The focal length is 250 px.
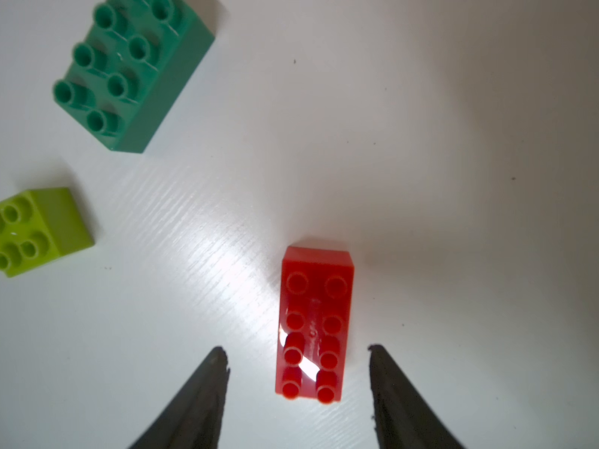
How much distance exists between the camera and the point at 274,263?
13.2cm

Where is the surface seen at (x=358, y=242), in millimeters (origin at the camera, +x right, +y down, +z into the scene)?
(30, 9, 130)

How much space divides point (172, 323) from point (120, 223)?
0.057 meters

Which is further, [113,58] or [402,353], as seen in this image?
[402,353]

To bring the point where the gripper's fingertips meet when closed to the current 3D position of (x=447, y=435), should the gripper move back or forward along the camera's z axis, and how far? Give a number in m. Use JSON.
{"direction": "back", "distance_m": 0.034}

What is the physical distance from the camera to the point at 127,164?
123 mm

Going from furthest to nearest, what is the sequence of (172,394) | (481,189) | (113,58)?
(172,394)
(481,189)
(113,58)

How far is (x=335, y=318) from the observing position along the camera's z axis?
109mm

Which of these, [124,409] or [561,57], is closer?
[561,57]

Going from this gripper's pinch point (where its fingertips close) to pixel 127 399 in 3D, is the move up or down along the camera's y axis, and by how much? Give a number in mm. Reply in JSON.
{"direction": "down", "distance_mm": 47}

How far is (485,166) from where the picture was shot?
0.124 metres

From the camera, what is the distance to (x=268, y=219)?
12.8 centimetres

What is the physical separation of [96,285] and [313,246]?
0.121 m

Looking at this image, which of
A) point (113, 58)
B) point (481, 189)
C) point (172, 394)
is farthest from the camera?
point (172, 394)

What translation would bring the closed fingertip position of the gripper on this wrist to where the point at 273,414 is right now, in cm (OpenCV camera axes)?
(-1.3, 5.4, 5.3)

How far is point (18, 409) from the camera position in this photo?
5.84 inches

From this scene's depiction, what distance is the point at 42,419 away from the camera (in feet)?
0.490

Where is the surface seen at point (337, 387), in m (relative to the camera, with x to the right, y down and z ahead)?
(0.017, 0.070, 0.117)

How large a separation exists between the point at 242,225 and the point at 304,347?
0.062 metres

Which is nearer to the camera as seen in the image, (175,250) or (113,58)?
(113,58)

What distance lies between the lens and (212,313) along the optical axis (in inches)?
5.41

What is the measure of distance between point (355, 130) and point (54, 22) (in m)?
0.150

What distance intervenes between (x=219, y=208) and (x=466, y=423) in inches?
6.98

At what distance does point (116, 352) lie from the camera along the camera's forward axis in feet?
0.463

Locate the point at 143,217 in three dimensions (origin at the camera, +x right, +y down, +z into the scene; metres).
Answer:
(-0.081, -0.003, 0.128)

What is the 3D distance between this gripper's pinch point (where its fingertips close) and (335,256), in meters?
0.047

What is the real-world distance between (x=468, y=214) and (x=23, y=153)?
0.743 feet
